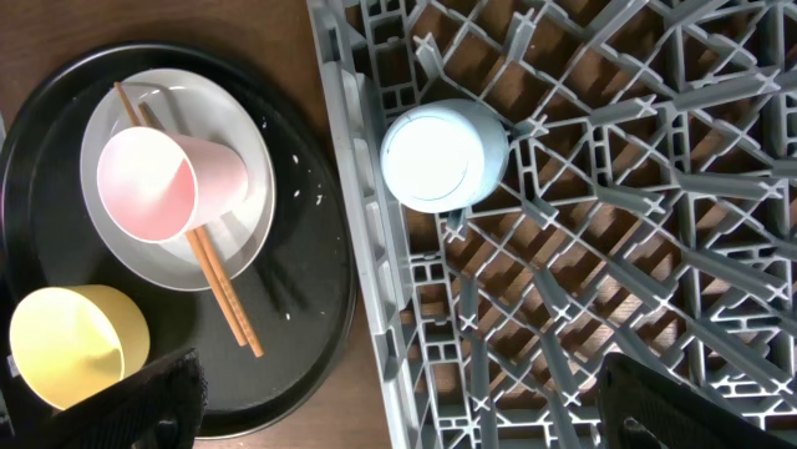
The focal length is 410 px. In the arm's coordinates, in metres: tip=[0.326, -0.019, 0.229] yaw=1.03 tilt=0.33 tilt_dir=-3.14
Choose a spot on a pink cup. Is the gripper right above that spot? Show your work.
Pink cup: at (172, 180)
Where the gripper would land: (446, 230)
Error right in the image ≈ -0.205 m
Error up in the image ≈ 0.035 m
Image right, in the arm's axes = (cos(yaw), sin(yaw)) = (cos(1.03), sin(1.03)) = (0.515, 0.857)
Image up, in the arm's axes = (-sin(yaw), cos(yaw)) = (-0.857, 0.515)
Move = error right · image right + error up · image up = -0.205 · (0.515, 0.857) + 0.035 · (-0.857, 0.515) = (-0.136, -0.158) m
New position = tip + move = (0.326, -0.019) + (-0.136, -0.158) = (0.190, -0.177) m
Distance to move = √((-0.136)² + (-0.158)²) = 0.208 m
Lined up (within 0.02 m)? 0.208 ≥ 0.02, so no
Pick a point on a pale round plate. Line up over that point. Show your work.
Pale round plate: at (197, 111)
Where the gripper would land: (446, 230)
Error right in the image ≈ -0.213 m
Error up in the image ≈ 0.091 m
Image right, in the arm's axes = (cos(yaw), sin(yaw)) = (cos(1.03), sin(1.03)) = (0.515, 0.857)
Image up, in the arm's axes = (-sin(yaw), cos(yaw)) = (-0.857, 0.515)
Move = error right · image right + error up · image up = -0.213 · (0.515, 0.857) + 0.091 · (-0.857, 0.515) = (-0.188, -0.136) m
New position = tip + move = (0.326, -0.019) + (-0.188, -0.136) = (0.138, -0.155) m
Distance to move = √((-0.188)² + (-0.136)²) = 0.232 m
Lined up before the move (within 0.02 m)? 0.232 ≥ 0.02, so no
